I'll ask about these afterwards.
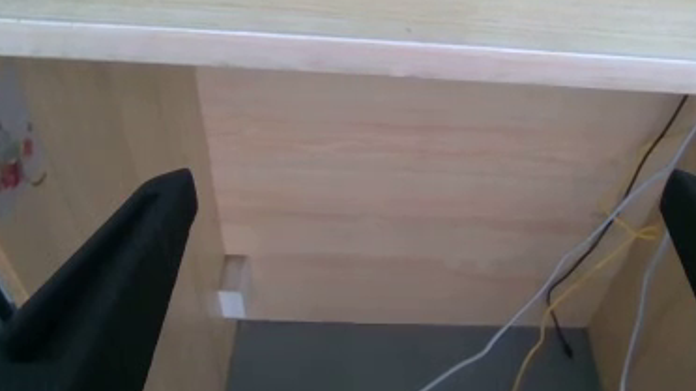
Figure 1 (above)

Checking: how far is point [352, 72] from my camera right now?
11.8 in.
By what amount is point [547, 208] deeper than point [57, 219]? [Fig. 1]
19.8 in.
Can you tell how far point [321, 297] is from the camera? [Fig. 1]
46.8 in.
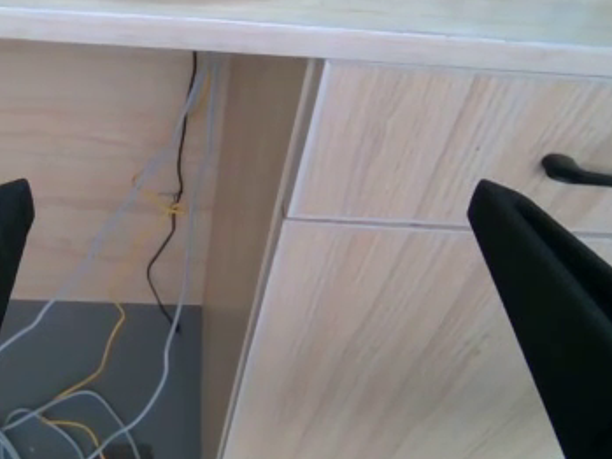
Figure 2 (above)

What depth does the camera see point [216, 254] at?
36.8 in.
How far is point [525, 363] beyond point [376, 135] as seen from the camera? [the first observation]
10.7 in.
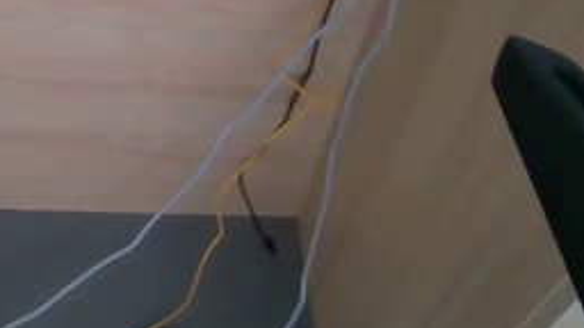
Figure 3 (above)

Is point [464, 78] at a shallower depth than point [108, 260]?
Yes.
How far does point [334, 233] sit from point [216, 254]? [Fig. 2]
20.0 in.
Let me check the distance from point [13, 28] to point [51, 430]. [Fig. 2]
36.9 in.
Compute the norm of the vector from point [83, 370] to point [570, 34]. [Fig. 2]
40.7 in.
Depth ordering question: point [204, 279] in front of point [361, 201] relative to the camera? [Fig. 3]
No.
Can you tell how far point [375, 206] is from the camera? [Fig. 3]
38.4 in.
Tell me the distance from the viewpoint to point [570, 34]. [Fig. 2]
14.3 in.
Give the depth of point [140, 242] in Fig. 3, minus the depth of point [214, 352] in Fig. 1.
6.5 in.
